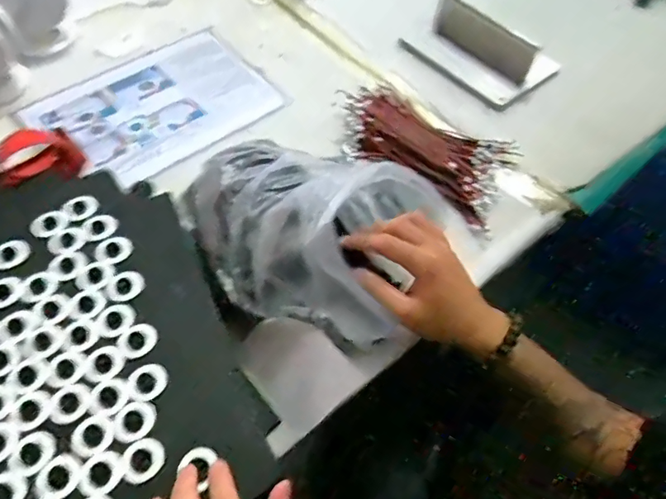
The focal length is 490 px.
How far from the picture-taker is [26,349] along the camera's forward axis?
0.40m

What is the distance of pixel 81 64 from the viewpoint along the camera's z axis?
74.9cm

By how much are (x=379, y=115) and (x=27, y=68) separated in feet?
1.76

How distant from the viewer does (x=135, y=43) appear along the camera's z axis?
760mm

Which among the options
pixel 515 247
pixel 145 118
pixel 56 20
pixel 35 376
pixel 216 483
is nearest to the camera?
pixel 216 483

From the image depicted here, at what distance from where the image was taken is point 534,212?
1.964ft

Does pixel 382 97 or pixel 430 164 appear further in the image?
pixel 382 97

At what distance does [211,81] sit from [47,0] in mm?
298

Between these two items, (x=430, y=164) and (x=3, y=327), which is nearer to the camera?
(x=3, y=327)

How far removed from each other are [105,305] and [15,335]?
7.3 cm

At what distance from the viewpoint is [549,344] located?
68.8cm

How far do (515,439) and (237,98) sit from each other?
0.54m

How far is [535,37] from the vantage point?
143.9cm

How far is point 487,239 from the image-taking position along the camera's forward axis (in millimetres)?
568

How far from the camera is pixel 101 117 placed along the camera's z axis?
0.64 m

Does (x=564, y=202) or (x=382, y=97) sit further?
(x=382, y=97)

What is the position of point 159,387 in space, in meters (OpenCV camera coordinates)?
(-0.139, 0.110, 0.390)

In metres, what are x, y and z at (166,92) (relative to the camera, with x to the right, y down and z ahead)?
(-0.236, -0.223, 0.691)

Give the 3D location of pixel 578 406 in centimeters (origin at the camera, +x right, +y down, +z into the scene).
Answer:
(22.8, 14.5, 45.1)

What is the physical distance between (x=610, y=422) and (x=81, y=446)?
0.45m

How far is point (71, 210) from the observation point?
481 mm

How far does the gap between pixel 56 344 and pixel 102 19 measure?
1.884 ft

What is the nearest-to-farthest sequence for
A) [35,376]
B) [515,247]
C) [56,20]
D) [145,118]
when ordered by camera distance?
[35,376]
[515,247]
[145,118]
[56,20]
